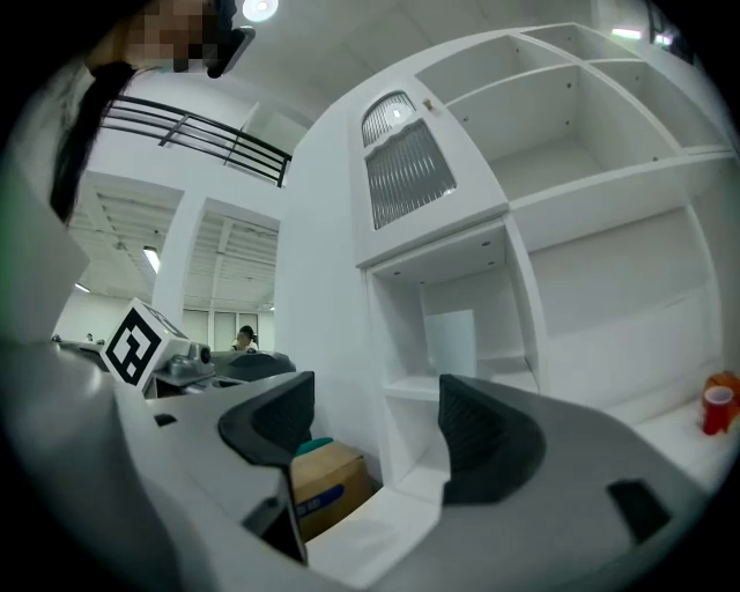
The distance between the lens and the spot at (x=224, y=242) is 1861 mm.
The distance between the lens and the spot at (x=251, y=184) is 1436 mm.
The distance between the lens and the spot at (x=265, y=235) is 2157 mm.
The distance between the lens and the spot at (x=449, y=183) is 252 mm.
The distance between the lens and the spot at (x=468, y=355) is 230 mm.
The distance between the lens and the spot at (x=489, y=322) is 395 mm.
